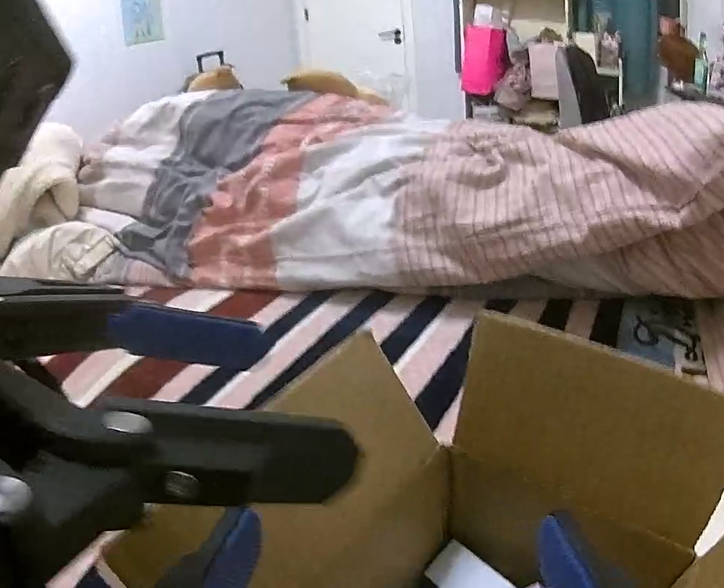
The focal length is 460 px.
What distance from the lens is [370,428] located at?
0.627 feet

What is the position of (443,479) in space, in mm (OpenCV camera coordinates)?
(41, 93, 216)

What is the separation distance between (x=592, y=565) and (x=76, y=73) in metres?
2.743

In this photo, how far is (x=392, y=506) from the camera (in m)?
0.190

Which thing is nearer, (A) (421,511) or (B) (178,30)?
(A) (421,511)

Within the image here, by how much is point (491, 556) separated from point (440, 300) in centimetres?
36.0

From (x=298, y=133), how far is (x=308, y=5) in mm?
3034

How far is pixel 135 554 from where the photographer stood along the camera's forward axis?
0.376 feet

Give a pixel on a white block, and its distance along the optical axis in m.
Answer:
(470,584), 0.204 m

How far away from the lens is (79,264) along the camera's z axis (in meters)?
0.691

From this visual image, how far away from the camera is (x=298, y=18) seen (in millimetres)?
3085

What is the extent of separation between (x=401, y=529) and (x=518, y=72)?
8.509ft

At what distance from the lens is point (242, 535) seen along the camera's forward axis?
9.1 cm

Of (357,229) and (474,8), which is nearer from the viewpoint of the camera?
(357,229)

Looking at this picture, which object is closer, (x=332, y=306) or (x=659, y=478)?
(x=659, y=478)

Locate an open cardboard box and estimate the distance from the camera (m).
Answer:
(605,408), 0.165 m

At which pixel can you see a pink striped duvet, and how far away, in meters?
(545, 213), 0.436 meters

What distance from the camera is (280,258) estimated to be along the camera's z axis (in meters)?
0.587

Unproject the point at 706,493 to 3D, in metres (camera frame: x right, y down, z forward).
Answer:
(0.138, 0.072, 0.134)

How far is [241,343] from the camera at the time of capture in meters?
0.175
